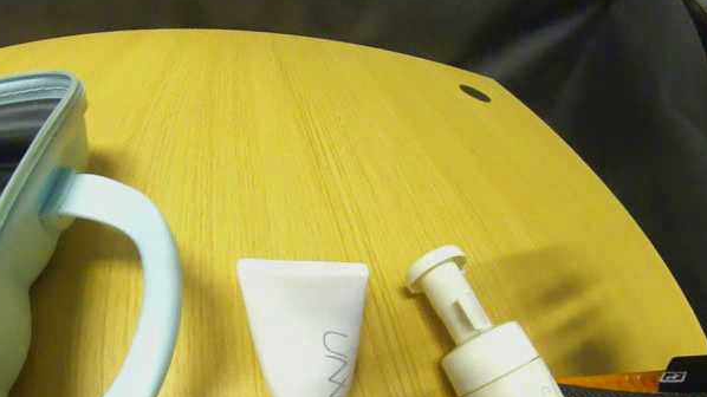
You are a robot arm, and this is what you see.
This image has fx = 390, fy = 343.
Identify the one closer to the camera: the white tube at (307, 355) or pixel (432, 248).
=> the white tube at (307, 355)
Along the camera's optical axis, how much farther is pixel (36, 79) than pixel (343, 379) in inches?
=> 1.2 inches
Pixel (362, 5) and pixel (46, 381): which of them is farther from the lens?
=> pixel (362, 5)
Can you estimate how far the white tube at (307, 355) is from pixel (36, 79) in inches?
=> 9.1 inches
